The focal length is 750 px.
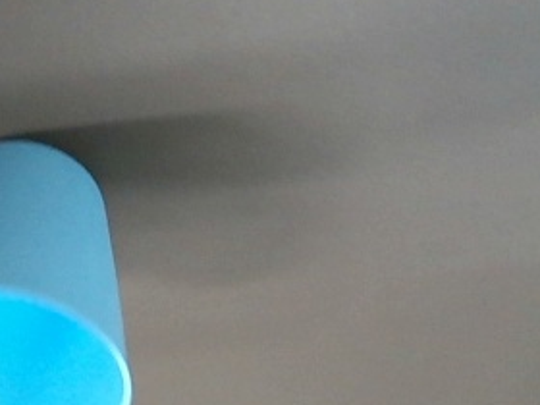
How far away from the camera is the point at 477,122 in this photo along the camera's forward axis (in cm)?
25.5

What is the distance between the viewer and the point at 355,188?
0.27 metres

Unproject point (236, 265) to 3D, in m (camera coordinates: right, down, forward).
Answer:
(-0.013, 0.024, 0.280)

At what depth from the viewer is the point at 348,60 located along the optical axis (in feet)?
0.77

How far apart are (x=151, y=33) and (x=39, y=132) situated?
0.05m

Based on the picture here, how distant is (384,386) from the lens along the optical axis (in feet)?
1.10

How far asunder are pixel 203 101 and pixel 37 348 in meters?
0.10

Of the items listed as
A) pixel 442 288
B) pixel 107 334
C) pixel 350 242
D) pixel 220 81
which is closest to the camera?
pixel 107 334

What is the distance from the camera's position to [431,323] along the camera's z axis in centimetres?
31.3

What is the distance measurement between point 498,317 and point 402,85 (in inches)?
4.85

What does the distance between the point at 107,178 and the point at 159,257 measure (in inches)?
1.57

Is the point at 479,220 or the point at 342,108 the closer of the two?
the point at 342,108

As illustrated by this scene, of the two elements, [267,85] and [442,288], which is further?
[442,288]

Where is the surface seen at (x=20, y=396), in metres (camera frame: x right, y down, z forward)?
(-0.080, 0.062, 0.229)

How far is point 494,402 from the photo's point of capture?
353mm

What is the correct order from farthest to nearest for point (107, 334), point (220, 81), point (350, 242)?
point (350, 242) > point (220, 81) > point (107, 334)

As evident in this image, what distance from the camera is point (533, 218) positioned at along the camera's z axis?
0.935 ft

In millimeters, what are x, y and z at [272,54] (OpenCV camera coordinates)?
(0, -45, 229)

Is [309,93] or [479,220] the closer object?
[309,93]

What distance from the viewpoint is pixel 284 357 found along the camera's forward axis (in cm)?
31.6

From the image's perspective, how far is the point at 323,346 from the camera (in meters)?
0.32

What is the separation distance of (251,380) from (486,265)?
10.8 cm

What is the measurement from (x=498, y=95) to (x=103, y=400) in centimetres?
15.6
